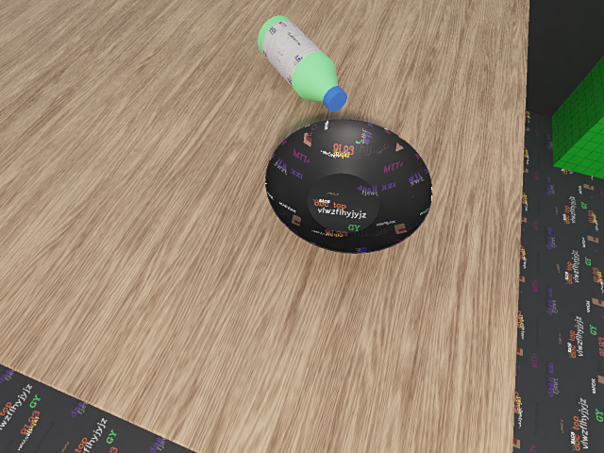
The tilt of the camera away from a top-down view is 30 degrees.
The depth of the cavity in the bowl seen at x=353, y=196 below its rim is 1.7 inches.
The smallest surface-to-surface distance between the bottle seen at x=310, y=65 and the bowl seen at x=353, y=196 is 1.7 inches.
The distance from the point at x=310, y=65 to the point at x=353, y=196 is 7.2 inches.
